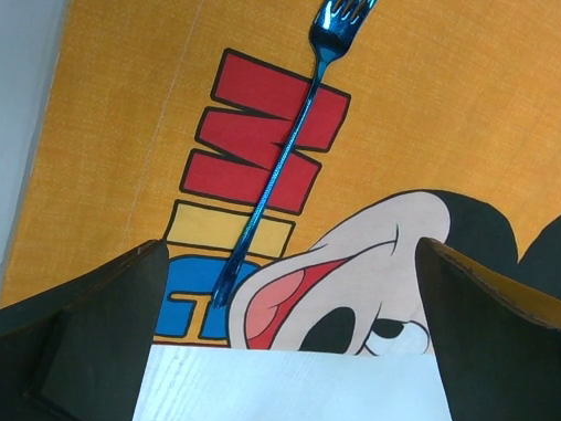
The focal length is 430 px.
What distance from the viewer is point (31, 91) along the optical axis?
6.95 inches

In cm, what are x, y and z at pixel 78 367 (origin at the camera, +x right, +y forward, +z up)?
(-4.2, 9.1, -3.3)

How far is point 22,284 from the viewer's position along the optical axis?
216mm

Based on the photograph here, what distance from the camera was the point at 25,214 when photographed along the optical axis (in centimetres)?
20.0

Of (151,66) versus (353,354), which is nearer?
(151,66)

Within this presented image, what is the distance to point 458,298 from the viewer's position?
11.1 cm

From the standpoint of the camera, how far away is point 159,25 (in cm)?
18.1

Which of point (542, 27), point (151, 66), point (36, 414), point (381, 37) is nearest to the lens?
point (36, 414)

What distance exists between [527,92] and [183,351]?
27.4 cm

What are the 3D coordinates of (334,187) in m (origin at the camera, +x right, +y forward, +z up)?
(0.032, 0.255, 0.014)

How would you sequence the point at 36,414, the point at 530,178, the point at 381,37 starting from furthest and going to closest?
1. the point at 530,178
2. the point at 381,37
3. the point at 36,414

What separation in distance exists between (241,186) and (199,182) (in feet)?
0.075

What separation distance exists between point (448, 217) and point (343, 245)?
82 millimetres

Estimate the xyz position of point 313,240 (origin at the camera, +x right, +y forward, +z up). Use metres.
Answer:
(0.020, 0.269, -0.018)

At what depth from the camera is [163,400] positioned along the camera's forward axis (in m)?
0.293

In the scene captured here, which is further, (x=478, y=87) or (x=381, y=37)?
(x=478, y=87)

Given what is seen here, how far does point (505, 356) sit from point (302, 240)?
7.16 inches

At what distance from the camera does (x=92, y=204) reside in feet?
0.685

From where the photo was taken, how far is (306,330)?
0.307 m

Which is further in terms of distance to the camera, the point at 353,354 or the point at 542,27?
the point at 353,354

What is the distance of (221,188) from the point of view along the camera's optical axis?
9.02 inches

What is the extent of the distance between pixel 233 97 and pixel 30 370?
15.6 cm

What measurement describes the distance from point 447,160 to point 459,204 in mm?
41
